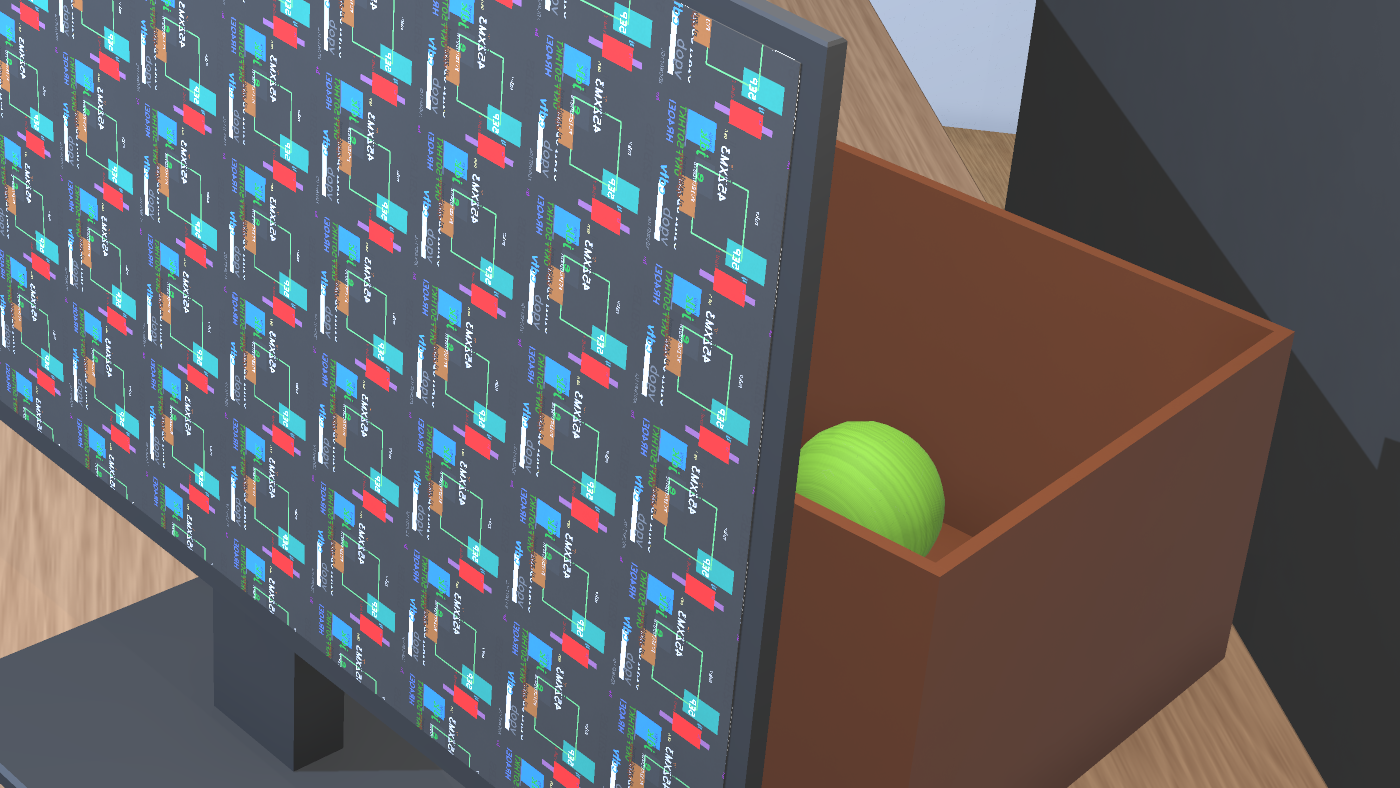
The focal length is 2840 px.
The distance from the camera to the spot at pixel (325,703) is 44.8 in.
The distance from the camera to the spot at pixel (151,705) is 46.2 in.
The spot at pixel (1198,769) and the spot at pixel (328,638) sit about 15.2 in from each other.
